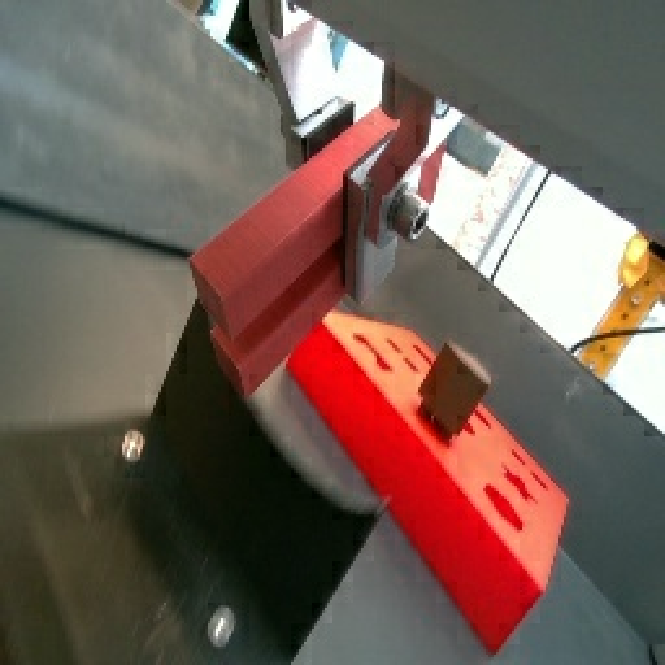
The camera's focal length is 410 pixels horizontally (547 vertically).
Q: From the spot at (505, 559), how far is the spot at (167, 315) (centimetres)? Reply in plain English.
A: About 27.2 cm apart.
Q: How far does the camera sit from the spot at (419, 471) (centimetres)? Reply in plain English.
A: Estimated at 29.8 cm.
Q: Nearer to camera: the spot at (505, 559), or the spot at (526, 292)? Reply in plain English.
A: The spot at (505, 559), it seems.
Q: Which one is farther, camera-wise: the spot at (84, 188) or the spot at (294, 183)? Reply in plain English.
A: The spot at (84, 188) sits farther back.
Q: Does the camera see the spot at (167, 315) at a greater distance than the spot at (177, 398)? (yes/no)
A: Yes.
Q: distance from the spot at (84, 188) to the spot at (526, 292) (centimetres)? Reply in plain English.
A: roughly 166.2 cm
